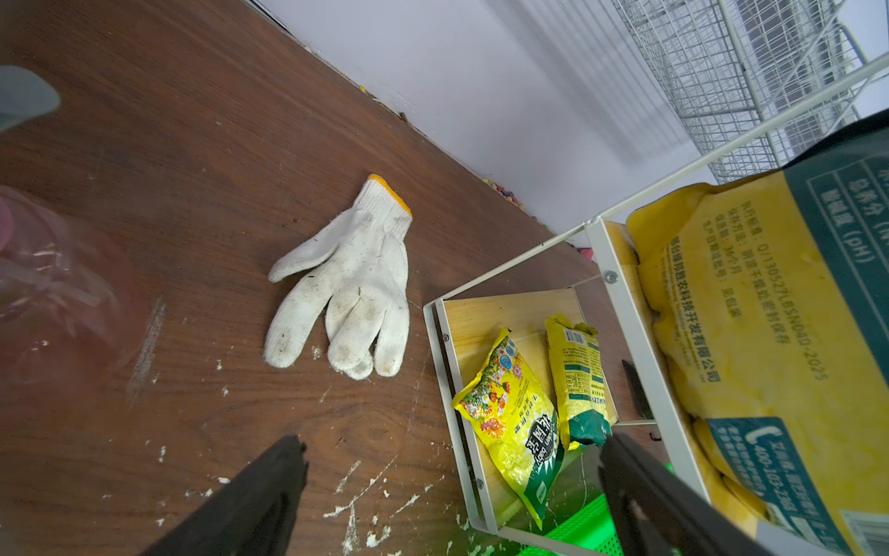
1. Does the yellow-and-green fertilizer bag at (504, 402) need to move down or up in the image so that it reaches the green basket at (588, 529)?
Down
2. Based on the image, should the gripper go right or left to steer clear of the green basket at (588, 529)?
Left
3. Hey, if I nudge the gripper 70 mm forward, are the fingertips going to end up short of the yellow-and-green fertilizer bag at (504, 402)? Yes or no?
Yes
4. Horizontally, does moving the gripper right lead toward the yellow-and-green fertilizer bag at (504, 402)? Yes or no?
Yes
